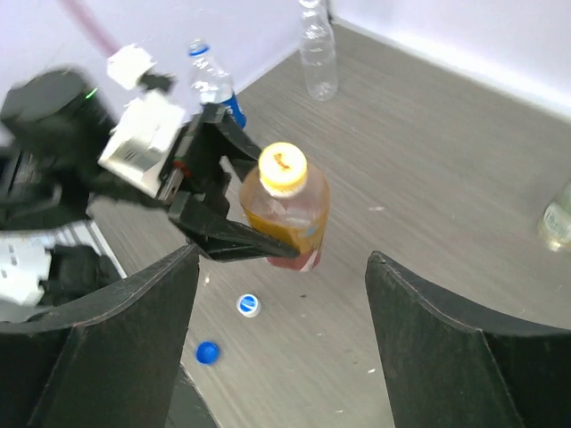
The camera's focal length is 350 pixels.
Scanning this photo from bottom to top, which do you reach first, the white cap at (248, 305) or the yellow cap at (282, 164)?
the white cap
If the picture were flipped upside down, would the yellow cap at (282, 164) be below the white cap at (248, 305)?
yes
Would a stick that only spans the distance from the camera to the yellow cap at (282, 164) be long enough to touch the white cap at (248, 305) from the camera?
no
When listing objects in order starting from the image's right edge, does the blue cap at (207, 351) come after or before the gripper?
after
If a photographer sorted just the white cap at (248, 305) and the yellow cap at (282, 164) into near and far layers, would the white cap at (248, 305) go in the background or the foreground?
the background
